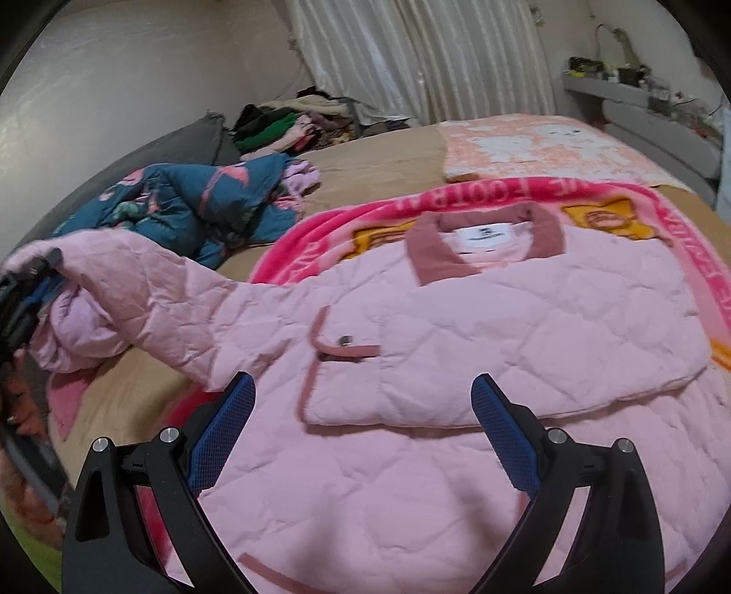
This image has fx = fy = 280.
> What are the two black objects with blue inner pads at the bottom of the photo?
They are the fingers of a gripper.
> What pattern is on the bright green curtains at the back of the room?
The curtains at the back are not bright green; they are a pale, whitish grey.
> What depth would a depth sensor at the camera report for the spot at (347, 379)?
9.4 in from the camera.
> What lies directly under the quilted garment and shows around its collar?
A bright pink blanket with lettering along its border lies under it.
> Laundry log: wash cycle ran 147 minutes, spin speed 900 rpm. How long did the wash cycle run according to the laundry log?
The wash cycle ran for 147 minutes.
